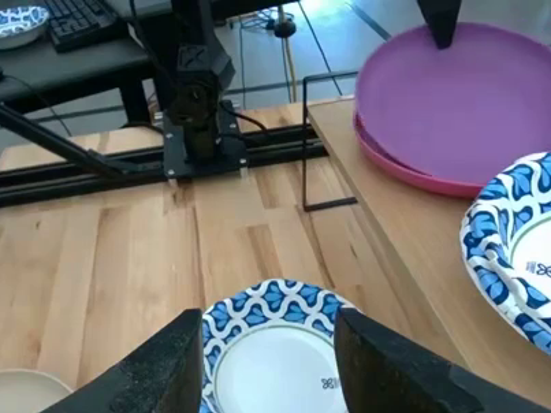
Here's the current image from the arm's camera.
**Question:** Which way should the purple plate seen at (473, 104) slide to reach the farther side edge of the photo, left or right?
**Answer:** left

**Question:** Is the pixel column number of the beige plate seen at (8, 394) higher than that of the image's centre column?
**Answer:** no

